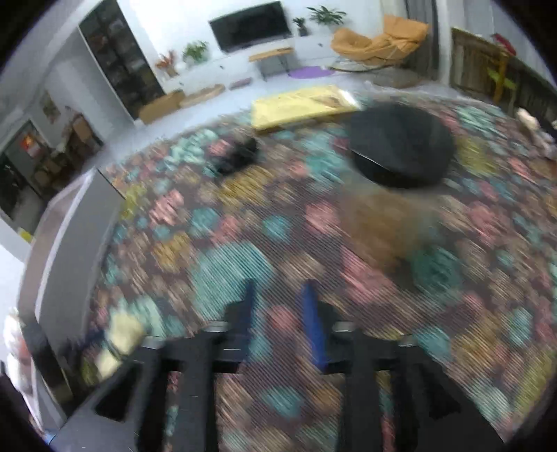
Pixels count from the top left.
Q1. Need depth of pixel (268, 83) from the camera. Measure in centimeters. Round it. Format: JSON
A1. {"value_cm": 190}

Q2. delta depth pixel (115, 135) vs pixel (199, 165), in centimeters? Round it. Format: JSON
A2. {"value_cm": 247}

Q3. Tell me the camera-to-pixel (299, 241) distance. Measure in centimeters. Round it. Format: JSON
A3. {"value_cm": 22}

